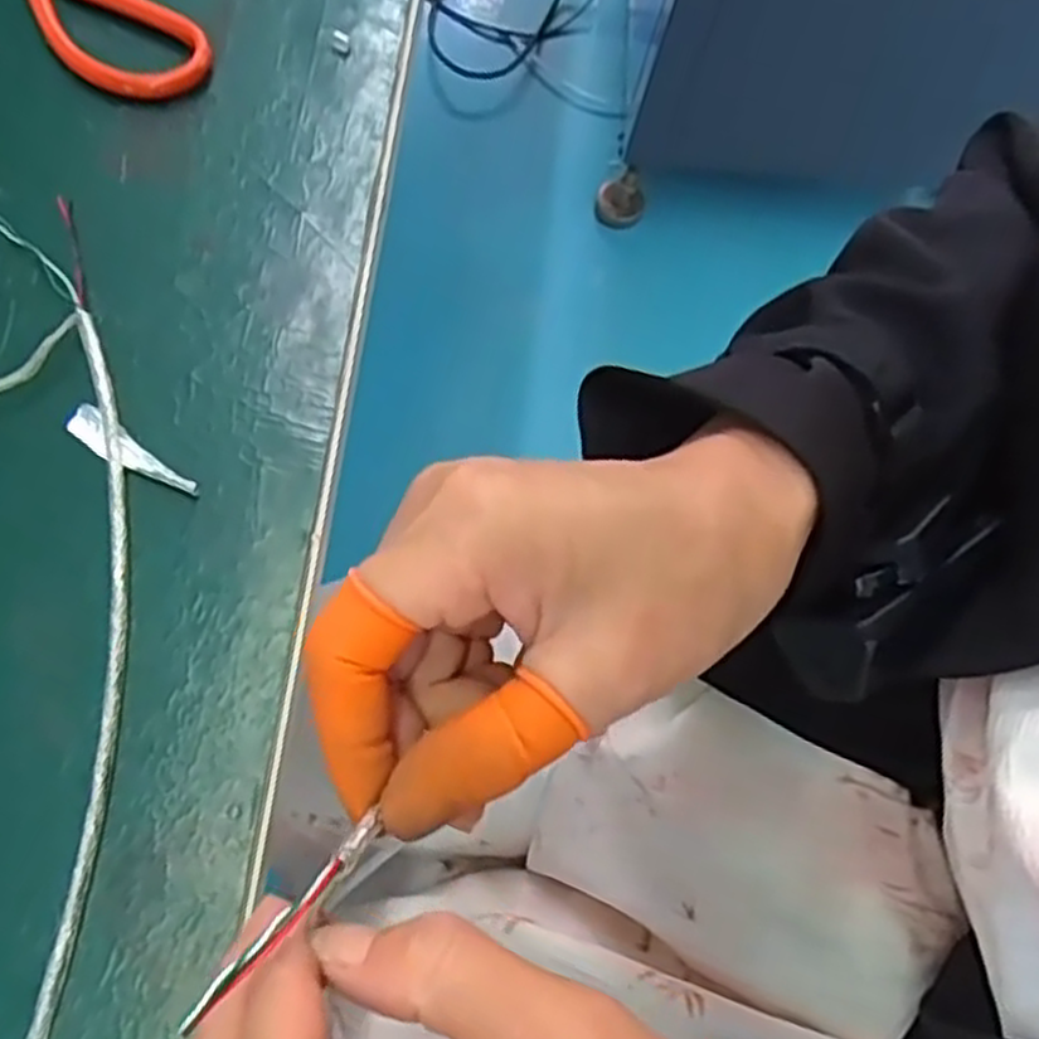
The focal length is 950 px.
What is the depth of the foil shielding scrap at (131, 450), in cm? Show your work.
Edge pixels: (77, 408), (194, 496)
True size ≈ 4.4 cm
Apparent size = √((194 − 77)² + (496 − 408)²) = 146 px
Distance from the camera = focal length × true size / apparent size = 950 × 4.4 / 146 = 28.6 cm
